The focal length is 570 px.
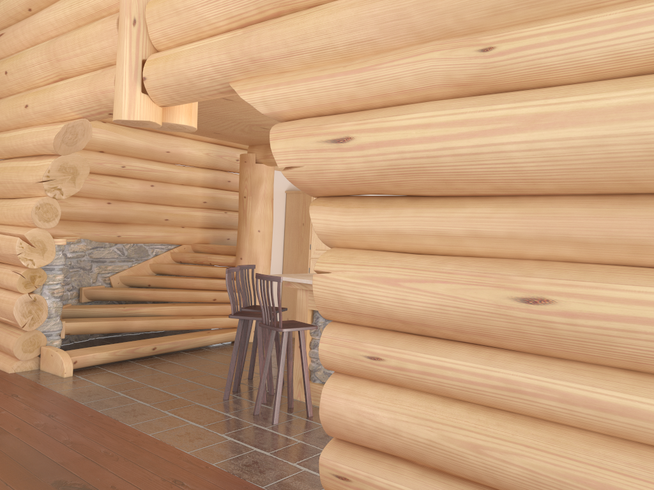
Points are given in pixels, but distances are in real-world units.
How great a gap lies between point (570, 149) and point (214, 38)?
2.80m

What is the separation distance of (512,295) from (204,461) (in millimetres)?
2689

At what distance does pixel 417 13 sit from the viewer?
3.04 m

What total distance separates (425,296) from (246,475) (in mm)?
1994

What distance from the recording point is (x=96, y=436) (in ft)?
14.9

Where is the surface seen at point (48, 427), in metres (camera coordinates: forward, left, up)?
(4.68, 2.30, -1.51)

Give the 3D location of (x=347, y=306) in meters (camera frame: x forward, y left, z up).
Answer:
(3.28, -0.12, -0.36)

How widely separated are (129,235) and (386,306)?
6471 millimetres

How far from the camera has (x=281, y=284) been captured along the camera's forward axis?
9478mm

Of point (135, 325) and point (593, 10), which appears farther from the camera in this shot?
point (135, 325)

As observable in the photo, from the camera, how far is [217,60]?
411 centimetres

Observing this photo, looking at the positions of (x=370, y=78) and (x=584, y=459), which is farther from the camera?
(x=370, y=78)

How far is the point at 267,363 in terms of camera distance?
5.27 meters

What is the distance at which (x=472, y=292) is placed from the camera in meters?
2.77

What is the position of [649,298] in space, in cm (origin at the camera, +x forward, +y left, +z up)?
(230, -131, -22)

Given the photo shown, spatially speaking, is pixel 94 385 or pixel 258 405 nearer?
pixel 258 405

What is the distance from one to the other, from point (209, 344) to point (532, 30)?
6.51m

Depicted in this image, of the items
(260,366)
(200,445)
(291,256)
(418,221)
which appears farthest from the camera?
(291,256)

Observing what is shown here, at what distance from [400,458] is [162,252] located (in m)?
6.82

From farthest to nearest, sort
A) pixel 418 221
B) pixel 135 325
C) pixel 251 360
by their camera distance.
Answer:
1. pixel 135 325
2. pixel 251 360
3. pixel 418 221

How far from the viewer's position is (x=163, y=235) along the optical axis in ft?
29.7

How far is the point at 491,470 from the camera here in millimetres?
2680

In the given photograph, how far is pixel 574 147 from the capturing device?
8.04 feet
